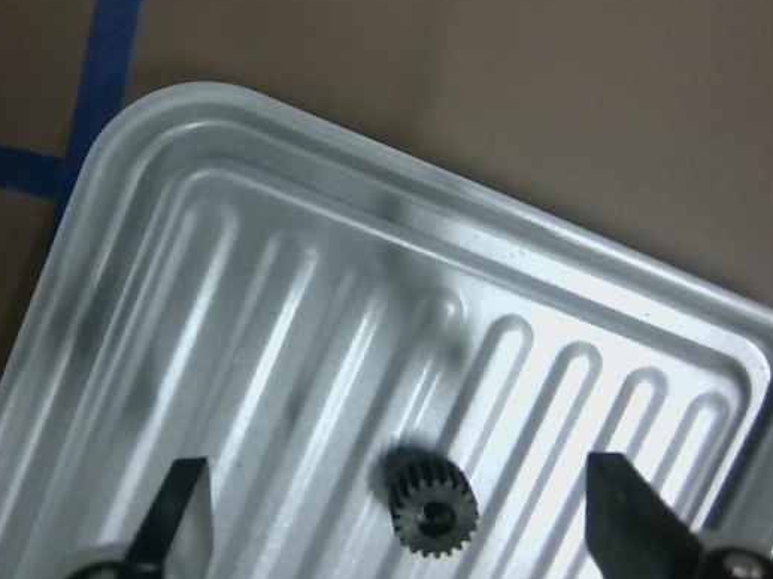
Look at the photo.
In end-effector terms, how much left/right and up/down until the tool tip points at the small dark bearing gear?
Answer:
1.1 cm to the right, then 1.5 cm down
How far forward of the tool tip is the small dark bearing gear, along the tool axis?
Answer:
about 1.3 cm
